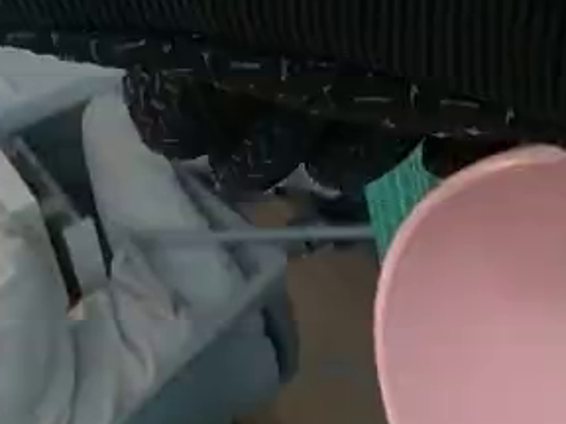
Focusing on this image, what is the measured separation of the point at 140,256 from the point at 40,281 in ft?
0.557

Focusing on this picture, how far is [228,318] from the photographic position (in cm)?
123.5

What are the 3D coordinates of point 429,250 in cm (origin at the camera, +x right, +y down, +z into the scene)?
(3.8, 1.0, 20.7)

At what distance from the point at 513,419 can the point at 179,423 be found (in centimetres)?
108.2

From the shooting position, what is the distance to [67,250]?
4.608 feet

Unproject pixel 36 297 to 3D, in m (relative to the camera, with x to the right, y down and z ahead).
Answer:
(-0.403, 0.140, 1.268)

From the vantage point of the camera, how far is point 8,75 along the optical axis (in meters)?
1.541

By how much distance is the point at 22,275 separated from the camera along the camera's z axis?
1.265 meters

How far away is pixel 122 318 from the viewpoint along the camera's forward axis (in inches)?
51.54

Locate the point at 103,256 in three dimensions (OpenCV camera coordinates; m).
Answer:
(-0.335, 0.083, 1.456)

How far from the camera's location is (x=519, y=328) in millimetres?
242

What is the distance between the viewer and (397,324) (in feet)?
0.728

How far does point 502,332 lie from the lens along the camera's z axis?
241mm

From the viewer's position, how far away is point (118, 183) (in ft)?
4.615

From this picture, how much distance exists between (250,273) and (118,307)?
0.234m
